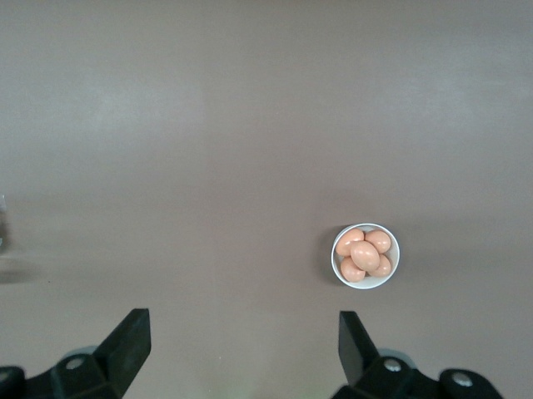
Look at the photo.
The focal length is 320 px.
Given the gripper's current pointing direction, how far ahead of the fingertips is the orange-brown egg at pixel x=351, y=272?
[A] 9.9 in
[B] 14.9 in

[B] 14.9 in

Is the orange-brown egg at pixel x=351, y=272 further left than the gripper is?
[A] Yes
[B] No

[B] No

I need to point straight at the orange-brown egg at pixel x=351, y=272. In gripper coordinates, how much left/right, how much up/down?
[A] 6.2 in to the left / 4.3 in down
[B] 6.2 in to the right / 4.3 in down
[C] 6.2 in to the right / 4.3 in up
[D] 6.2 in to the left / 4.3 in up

[B] 6.2 in to the right / 4.3 in down

